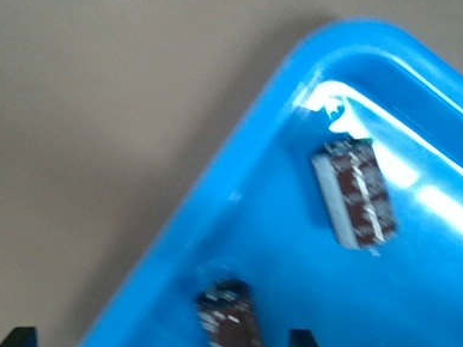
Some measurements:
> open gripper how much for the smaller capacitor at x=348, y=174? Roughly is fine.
roughly 1 in
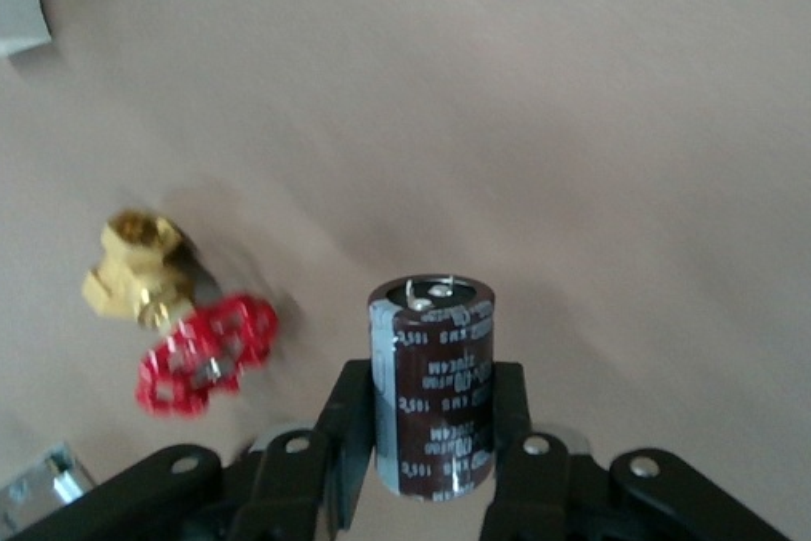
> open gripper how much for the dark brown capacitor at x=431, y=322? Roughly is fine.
roughly 1 in
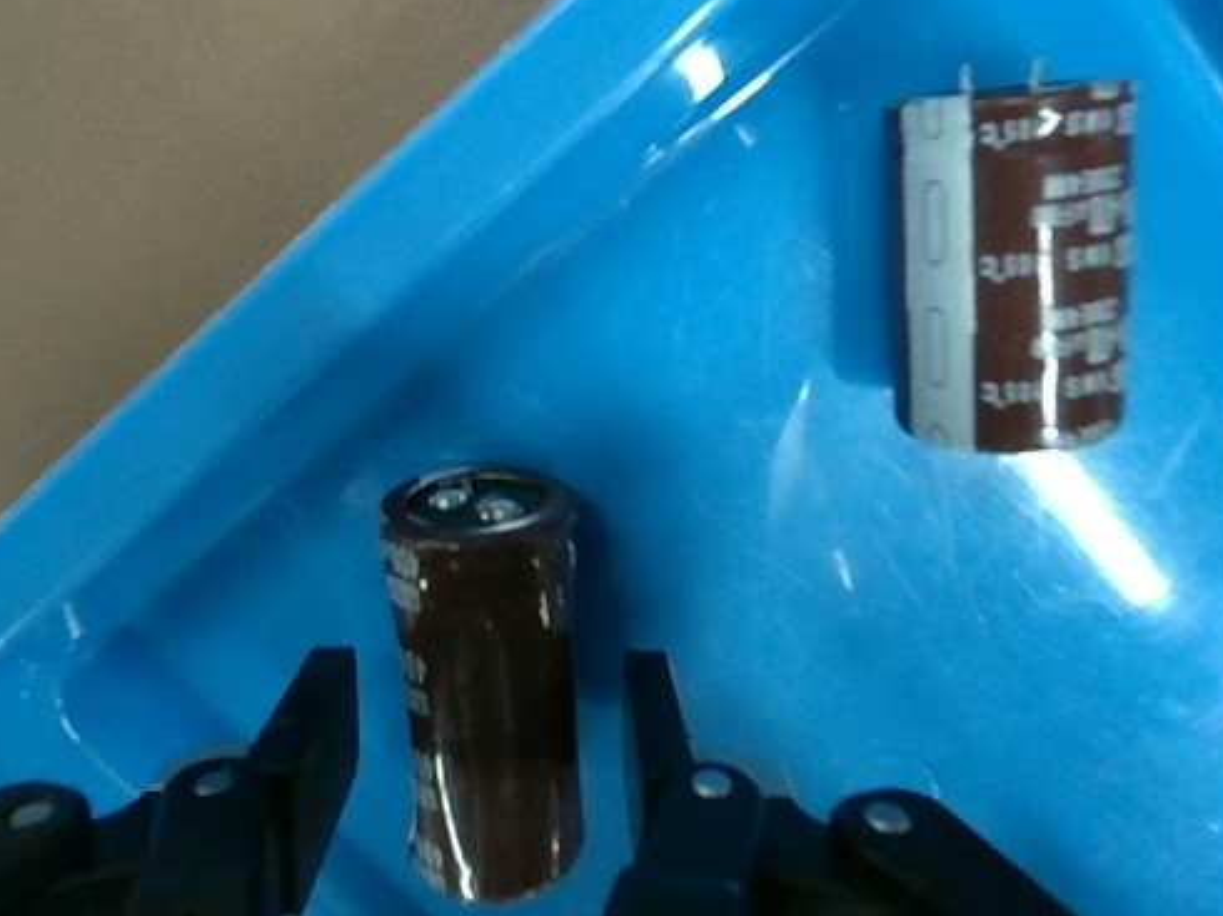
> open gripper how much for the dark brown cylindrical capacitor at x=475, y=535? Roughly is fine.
roughly 1 in
